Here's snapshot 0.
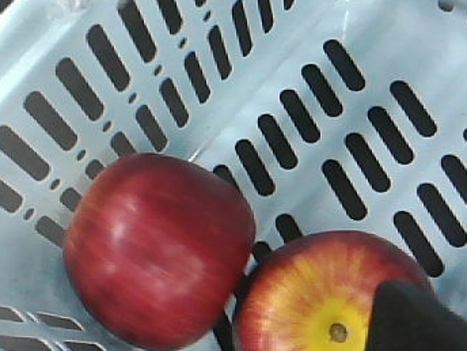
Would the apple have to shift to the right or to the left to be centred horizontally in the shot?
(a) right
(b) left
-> a
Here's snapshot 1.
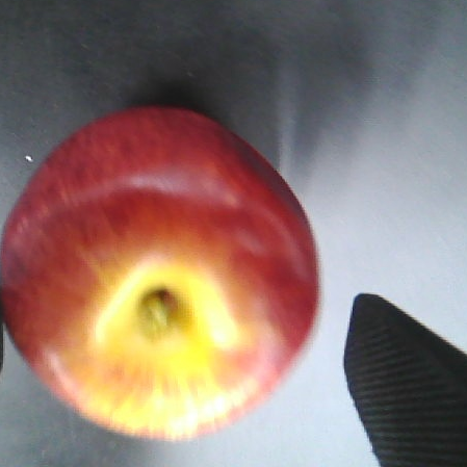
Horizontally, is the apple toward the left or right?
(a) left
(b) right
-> a
